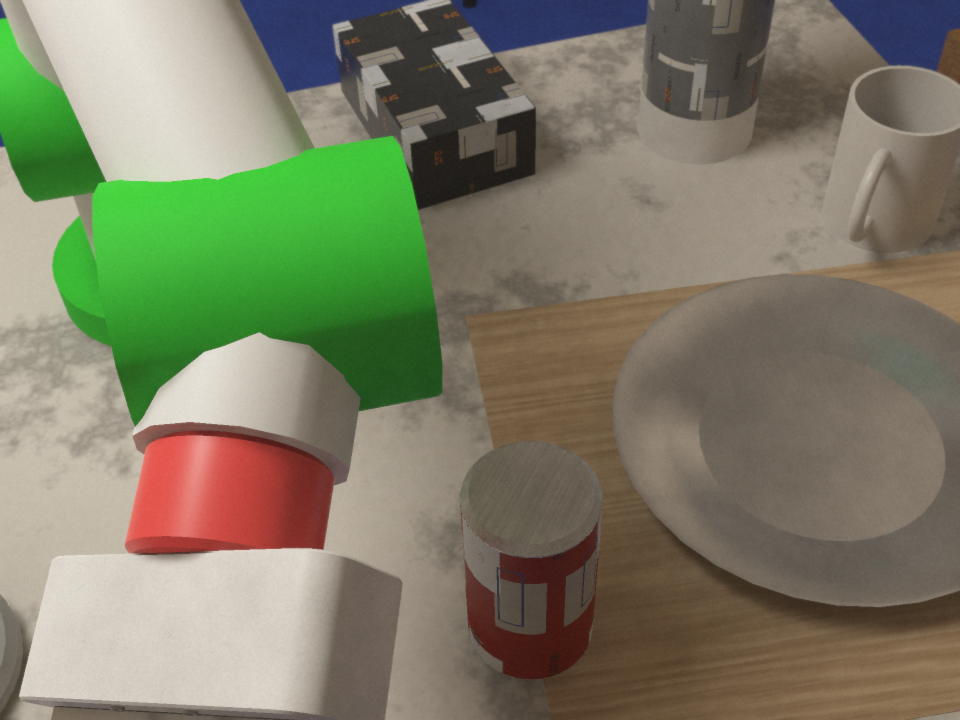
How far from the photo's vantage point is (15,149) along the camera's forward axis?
0.677 m

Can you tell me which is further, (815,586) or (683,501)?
(683,501)

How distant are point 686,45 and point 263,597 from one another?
22.62 inches

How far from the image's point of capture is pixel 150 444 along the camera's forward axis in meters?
0.441

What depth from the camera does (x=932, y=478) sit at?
27.57 inches

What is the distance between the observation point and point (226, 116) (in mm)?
461

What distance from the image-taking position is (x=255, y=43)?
1.622ft

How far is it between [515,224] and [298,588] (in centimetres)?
51.5

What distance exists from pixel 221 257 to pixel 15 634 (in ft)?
1.025

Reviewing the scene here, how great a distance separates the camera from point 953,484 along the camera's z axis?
695 millimetres

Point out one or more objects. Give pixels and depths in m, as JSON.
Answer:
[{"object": "box", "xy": [437, 99], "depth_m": 0.868}, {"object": "can", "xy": [530, 557], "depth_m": 0.537}]

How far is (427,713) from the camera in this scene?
615mm

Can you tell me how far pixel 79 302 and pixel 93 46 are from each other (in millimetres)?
336

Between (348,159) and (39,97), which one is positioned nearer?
(348,159)

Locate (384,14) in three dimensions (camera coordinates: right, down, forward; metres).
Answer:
(-0.075, -0.270, 0.946)

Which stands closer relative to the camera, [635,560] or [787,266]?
[635,560]

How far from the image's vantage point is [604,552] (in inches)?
26.65

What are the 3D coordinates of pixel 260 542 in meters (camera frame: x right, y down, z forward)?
(-0.076, 0.063, 0.416)
